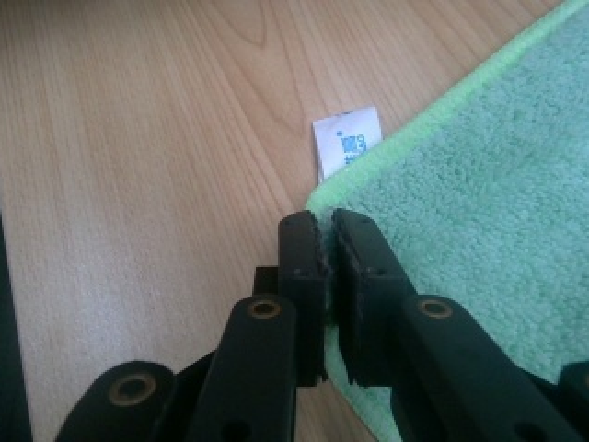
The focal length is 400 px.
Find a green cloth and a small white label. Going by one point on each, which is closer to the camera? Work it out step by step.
Green cloth: at (518, 190), depth ~ 9.7 cm
Small white label: at (346, 133), depth ~ 13.0 cm
Comparison: 9.7 < 13.0
Closer to the camera: green cloth
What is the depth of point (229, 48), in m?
0.145
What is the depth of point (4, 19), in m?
0.159
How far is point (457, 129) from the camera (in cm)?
10.8
